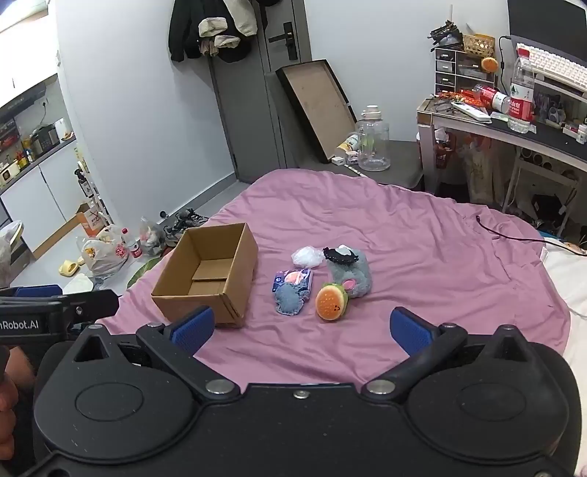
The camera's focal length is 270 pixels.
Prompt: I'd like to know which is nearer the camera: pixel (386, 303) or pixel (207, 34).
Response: pixel (386, 303)

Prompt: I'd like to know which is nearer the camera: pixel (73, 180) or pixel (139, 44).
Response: pixel (139, 44)

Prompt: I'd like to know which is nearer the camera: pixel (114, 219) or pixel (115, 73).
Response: pixel (115, 73)

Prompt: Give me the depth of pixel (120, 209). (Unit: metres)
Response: 1.295 m

